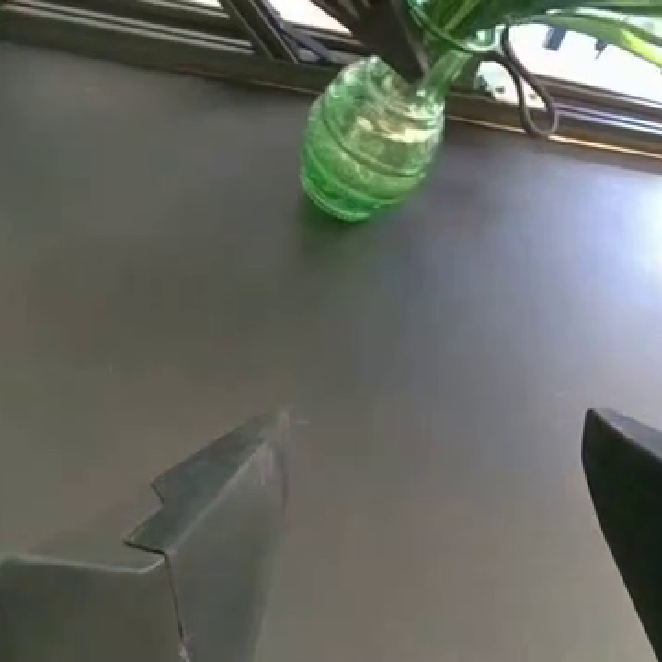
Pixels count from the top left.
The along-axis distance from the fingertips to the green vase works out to 22.8 cm.
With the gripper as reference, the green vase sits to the left.
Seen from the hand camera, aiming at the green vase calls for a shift up.
